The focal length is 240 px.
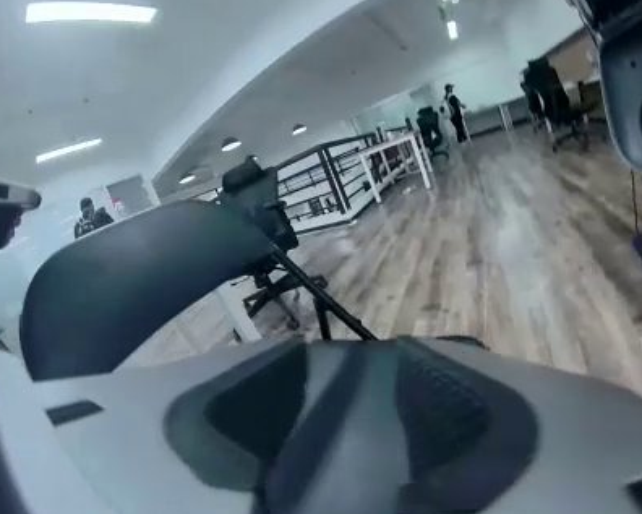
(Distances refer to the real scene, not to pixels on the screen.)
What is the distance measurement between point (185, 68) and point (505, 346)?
16.091 ft

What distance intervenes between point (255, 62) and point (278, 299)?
2.949 m

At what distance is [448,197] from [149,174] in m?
6.349

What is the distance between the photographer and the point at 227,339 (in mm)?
1582

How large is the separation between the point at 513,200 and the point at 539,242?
2.382 ft

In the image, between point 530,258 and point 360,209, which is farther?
point 360,209

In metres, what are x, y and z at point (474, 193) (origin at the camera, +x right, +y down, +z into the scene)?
(1.469, -0.576, 2.027)

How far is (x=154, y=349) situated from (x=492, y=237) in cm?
262.4

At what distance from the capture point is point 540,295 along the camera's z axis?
0.754 meters

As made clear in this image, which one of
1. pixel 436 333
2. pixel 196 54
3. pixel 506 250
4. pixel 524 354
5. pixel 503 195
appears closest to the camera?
pixel 524 354

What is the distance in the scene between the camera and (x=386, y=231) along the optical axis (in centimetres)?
217.1

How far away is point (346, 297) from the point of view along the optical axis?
1.474 meters

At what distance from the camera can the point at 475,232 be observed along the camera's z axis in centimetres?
141.6

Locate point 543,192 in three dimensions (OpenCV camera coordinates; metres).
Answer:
(1.679, -0.436, 1.374)

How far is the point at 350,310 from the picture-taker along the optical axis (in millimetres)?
1325

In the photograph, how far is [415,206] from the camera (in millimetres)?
2447

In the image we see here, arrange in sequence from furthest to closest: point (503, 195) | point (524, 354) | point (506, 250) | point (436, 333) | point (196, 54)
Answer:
point (196, 54) → point (503, 195) → point (506, 250) → point (436, 333) → point (524, 354)

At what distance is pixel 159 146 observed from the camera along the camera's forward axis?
14.533 ft

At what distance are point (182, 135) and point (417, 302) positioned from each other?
4758 millimetres

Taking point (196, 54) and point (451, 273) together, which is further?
point (196, 54)

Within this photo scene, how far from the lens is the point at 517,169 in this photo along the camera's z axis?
6.668 feet

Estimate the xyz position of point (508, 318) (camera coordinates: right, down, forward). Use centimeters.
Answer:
(68.9, 25.6, 77.1)

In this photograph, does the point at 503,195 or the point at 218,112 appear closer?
the point at 503,195
